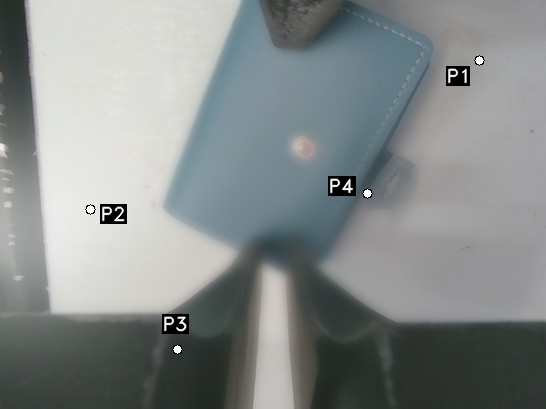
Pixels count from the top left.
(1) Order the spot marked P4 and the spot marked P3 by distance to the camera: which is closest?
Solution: spot marked P3
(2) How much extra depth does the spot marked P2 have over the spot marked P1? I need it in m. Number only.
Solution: 0.028
